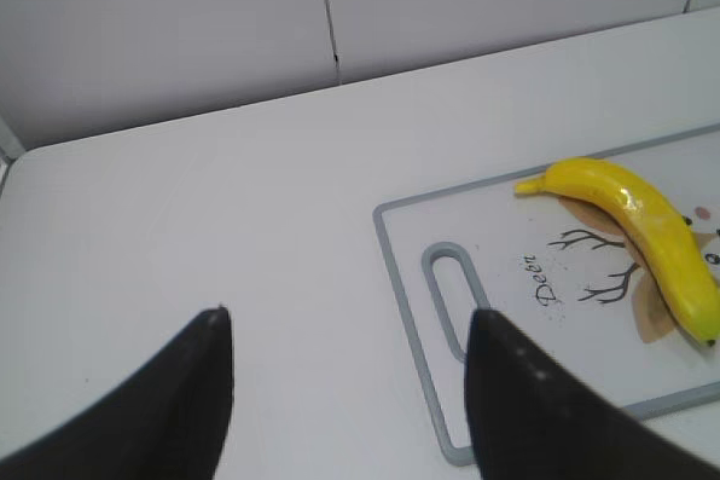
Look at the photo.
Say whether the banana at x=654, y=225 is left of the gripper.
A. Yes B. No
B.
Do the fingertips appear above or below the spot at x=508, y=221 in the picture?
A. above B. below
B.
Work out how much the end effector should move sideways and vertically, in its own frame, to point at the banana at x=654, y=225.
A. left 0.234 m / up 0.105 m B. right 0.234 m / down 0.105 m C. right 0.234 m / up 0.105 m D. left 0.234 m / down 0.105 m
B.
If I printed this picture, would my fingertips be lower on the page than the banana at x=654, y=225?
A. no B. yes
B.
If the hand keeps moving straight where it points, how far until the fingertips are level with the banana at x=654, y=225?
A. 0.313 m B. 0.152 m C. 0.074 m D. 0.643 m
A.
